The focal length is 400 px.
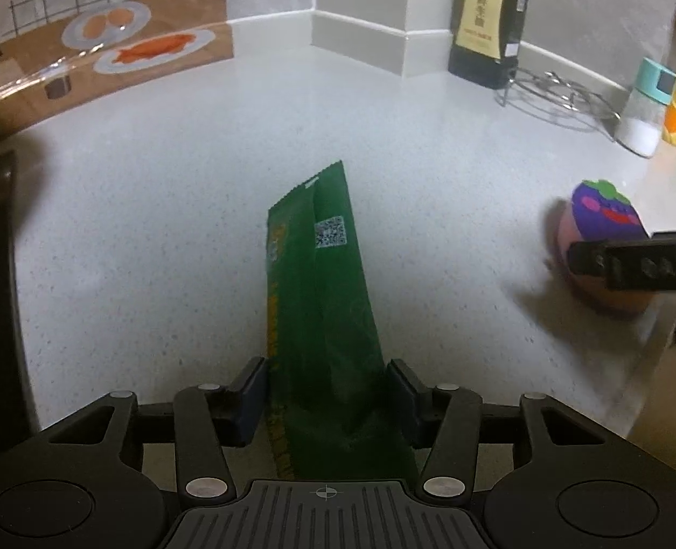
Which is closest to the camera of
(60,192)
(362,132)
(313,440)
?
(313,440)

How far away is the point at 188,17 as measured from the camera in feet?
1.412

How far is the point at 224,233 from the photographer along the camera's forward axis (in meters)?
0.235

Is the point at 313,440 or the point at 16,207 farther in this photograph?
the point at 16,207

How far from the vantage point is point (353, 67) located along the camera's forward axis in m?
0.477

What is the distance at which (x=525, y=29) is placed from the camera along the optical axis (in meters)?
0.471

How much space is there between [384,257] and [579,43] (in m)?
0.485

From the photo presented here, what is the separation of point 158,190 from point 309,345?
0.190 metres

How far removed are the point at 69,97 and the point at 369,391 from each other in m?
0.498

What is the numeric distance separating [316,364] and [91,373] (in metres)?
0.114

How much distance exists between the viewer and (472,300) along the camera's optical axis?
20.7cm

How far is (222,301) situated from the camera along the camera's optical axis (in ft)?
0.652

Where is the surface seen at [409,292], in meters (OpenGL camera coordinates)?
(0.038, -0.009, -0.209)

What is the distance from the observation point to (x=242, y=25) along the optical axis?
0.476 meters

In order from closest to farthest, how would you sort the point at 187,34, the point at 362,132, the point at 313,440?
the point at 313,440
the point at 362,132
the point at 187,34

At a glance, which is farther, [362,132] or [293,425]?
[362,132]

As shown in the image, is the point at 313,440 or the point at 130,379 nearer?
the point at 313,440

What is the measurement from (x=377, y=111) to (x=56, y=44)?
15.76 inches

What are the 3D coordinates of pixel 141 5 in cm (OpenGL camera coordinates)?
(-24.7, 34.4, -37.8)

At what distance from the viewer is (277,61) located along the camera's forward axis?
0.485 m

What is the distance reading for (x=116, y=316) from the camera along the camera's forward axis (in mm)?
187

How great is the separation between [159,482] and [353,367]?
0.089 m

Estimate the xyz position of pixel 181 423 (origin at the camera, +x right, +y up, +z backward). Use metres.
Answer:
(-0.035, -0.033, -0.080)
